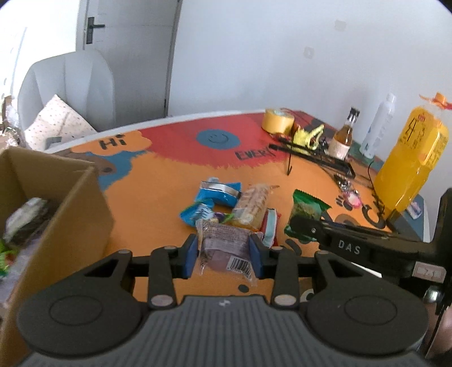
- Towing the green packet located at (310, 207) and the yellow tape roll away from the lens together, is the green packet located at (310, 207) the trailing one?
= yes
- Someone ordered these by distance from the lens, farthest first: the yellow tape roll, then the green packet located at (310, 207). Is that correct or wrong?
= correct
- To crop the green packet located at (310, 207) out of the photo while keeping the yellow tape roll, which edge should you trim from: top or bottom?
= bottom
